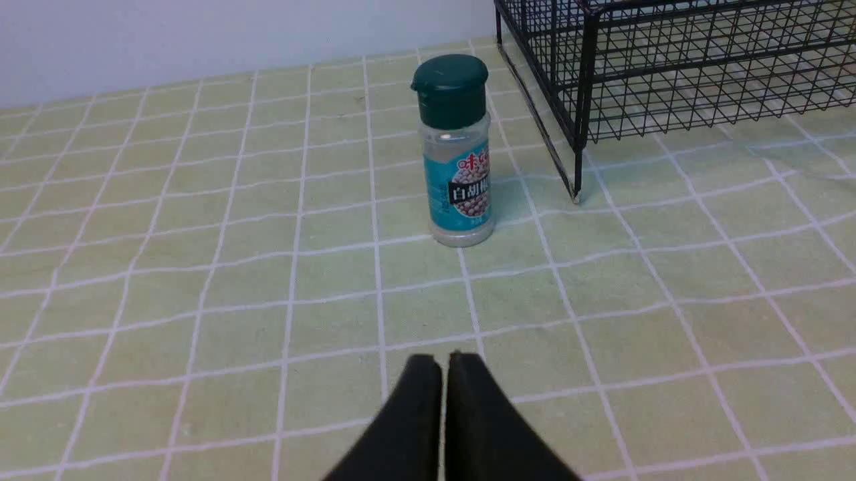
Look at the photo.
Do you know how wide the pepper shaker is in m? Digits only.
Answer: 0.034
I'd like the real length of the pepper shaker, please. In m, please. Digits only.
Answer: 0.107
